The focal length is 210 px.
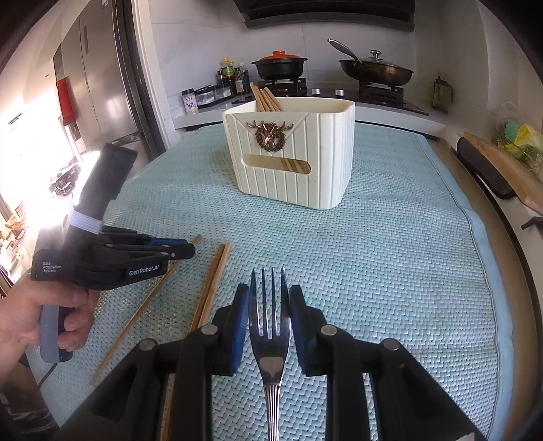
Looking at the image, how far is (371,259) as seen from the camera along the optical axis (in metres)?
0.196

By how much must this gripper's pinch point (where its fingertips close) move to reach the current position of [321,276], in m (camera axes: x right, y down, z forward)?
(0.049, 0.003, 0.061)

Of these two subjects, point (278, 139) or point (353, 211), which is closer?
point (278, 139)

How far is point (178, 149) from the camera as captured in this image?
21.26 inches

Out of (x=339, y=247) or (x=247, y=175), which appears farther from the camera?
(x=247, y=175)

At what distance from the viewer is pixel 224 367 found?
0.208ft

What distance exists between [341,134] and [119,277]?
0.790ft

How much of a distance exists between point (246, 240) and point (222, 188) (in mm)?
132

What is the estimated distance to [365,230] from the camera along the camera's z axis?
0.736 ft

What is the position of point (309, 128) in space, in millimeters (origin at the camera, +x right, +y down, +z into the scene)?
(41, -108, 190)

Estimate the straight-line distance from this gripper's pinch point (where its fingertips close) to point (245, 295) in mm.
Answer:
30

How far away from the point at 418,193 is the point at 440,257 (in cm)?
12.8

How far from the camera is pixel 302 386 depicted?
0.402 ft

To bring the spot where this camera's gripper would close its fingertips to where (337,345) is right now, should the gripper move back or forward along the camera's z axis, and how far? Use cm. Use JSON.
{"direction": "back", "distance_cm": 6.2}

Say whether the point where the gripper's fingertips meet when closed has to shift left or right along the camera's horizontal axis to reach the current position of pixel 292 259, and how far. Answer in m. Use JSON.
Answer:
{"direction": "right", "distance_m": 0.024}

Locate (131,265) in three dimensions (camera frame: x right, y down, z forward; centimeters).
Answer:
(-10.0, 2.3, 12.8)

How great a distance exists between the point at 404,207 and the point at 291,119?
7.33 inches

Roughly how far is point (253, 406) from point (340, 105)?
360mm

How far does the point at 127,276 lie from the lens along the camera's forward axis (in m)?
0.124

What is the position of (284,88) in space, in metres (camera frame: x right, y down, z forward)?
(0.071, -0.623, 0.727)

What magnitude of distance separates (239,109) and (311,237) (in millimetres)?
208

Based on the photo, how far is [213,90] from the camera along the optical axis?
30.25 inches

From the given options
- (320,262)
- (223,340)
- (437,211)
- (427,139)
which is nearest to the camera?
(223,340)

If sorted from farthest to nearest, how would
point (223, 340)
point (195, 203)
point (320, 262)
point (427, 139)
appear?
1. point (427, 139)
2. point (195, 203)
3. point (320, 262)
4. point (223, 340)

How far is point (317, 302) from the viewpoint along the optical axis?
0.173 metres

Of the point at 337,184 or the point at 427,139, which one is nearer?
the point at 337,184

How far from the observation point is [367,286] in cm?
17.5
